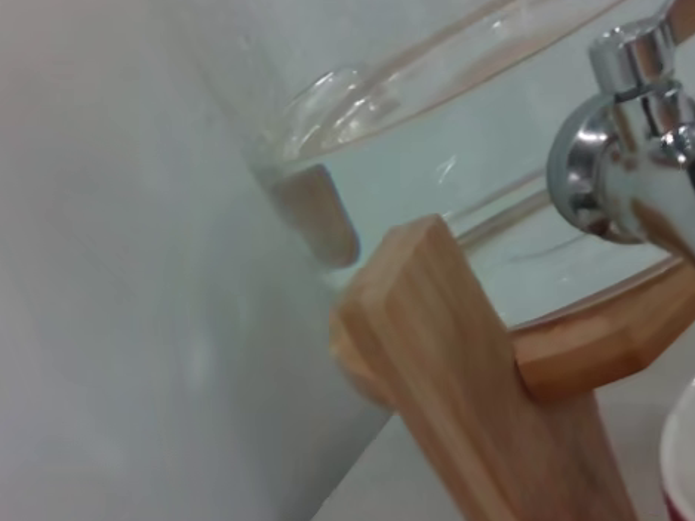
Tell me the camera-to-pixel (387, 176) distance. 21.2 centimetres.
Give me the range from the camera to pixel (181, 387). 35.4 centimetres.
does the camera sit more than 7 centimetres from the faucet Yes.
